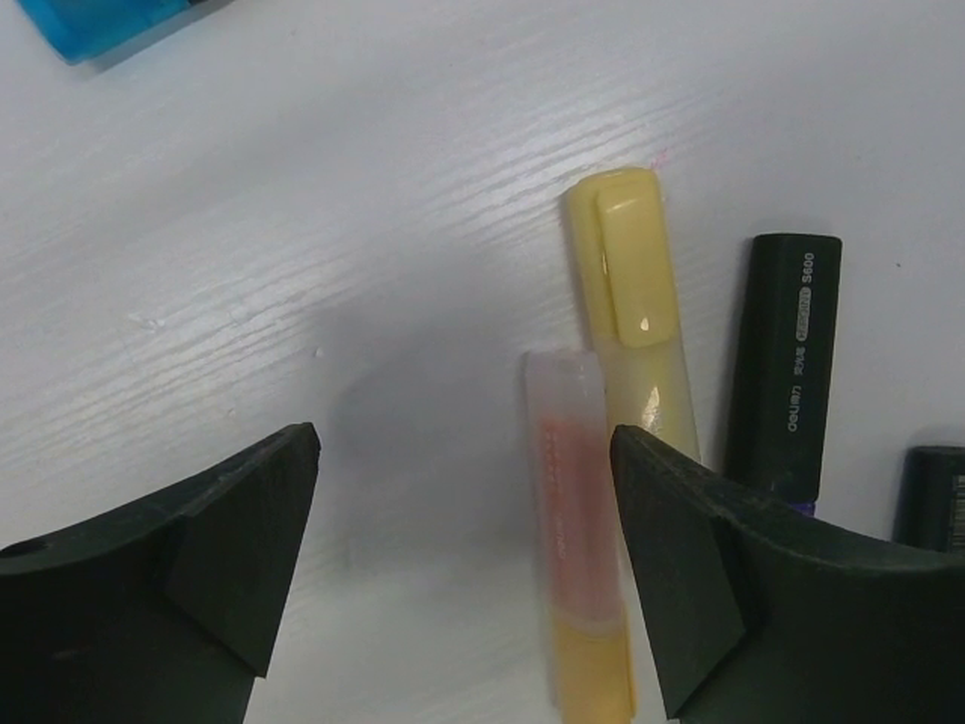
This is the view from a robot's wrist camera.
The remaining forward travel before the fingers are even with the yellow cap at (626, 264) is 3 cm.
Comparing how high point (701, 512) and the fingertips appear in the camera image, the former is lower.
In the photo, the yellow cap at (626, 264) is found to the right of the gripper.
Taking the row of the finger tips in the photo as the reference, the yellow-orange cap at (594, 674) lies below it.
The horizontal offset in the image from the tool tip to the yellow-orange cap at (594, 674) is 4 cm right.
